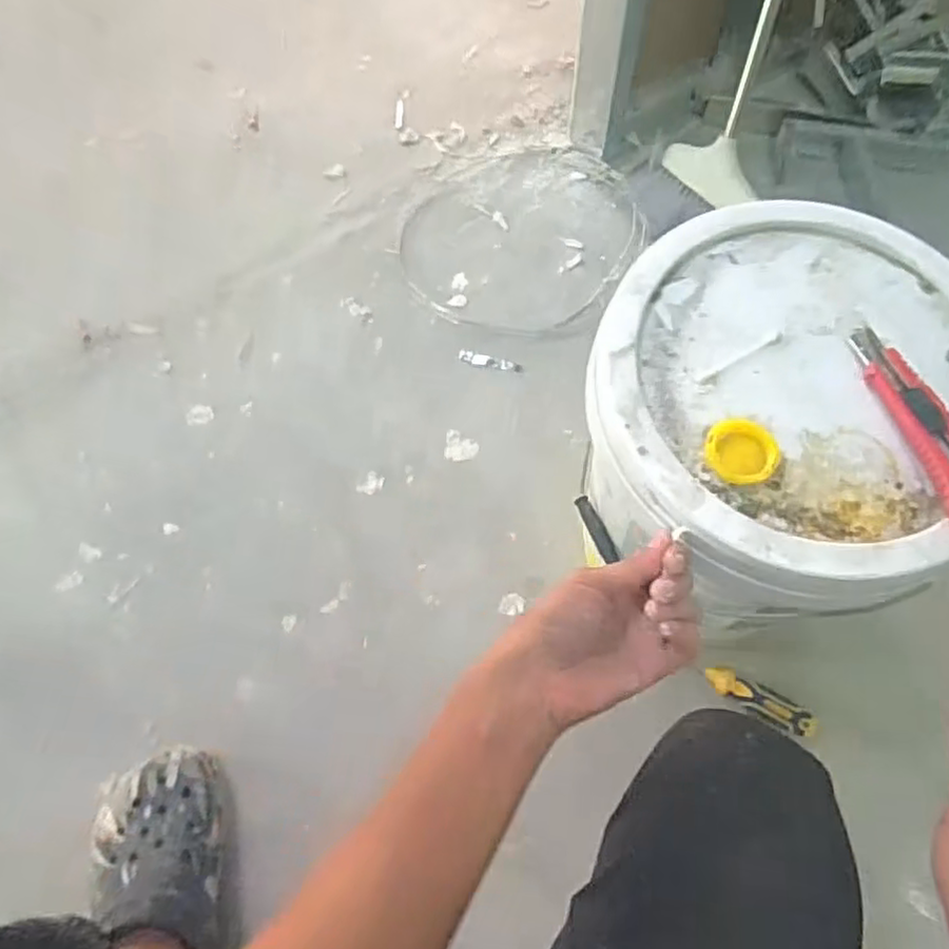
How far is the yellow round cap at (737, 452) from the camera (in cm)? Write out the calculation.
Edges: (702, 452), (781, 452)
True size ≈ 5.1 cm
Size in the image = 781 − 702 = 79 px
Focal length ≈ 710 px
Depth = focal length × true size ÷ size in the image = 710 × 5.1 ÷ 79 = 45.8 cm
